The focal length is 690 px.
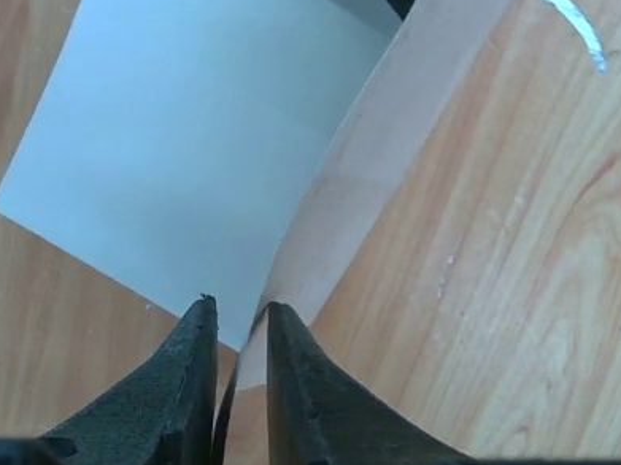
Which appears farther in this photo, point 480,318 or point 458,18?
point 480,318

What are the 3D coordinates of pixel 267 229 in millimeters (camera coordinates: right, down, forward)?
(-13, -1, 203)

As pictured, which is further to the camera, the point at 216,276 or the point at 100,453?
the point at 216,276

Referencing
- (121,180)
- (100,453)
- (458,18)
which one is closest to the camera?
(100,453)

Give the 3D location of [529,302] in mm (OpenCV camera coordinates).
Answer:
(62, 20, 204)

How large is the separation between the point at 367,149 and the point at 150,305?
8.1 cm

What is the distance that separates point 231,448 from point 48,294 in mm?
75

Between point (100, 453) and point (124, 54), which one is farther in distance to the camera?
point (124, 54)

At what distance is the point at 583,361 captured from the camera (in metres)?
0.21

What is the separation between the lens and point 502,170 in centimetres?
19.8

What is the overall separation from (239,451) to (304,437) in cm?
14.6

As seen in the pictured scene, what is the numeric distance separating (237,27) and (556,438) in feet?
0.50

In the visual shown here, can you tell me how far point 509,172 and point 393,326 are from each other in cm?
5.5

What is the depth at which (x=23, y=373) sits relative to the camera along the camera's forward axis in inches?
8.43

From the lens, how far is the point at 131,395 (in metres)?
0.09

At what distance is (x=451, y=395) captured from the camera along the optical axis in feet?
0.69

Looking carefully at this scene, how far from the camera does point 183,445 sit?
0.08 m

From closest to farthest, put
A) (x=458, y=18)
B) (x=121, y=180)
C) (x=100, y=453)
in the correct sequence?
(x=100, y=453) → (x=458, y=18) → (x=121, y=180)

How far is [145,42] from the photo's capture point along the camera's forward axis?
0.20m

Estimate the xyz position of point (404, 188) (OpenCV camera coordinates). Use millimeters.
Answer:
(26, -13, 200)

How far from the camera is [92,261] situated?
0.679ft

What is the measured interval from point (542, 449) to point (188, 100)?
0.484 ft

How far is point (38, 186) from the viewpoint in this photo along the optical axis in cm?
20.4
